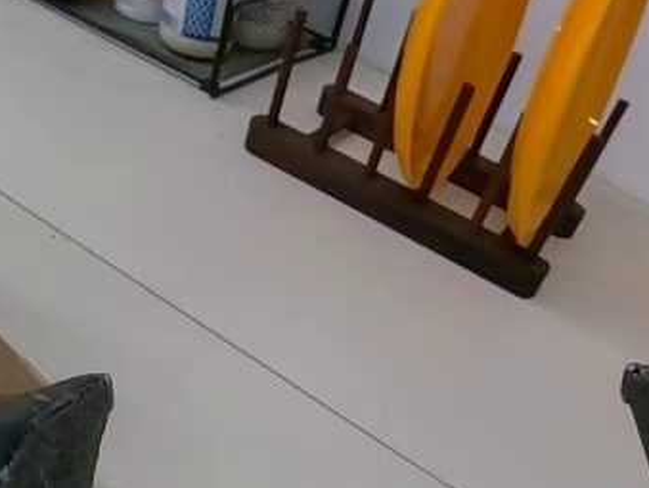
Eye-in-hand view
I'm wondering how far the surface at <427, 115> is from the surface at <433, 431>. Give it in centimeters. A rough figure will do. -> 19 centimeters.
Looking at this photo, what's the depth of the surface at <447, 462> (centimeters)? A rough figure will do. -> 32 centimeters.
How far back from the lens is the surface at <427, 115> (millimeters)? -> 447 millimeters.
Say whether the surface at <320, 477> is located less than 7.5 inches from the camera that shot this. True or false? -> False.
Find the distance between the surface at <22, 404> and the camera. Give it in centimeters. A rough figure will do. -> 8 centimeters.
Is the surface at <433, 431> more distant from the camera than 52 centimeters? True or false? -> False.
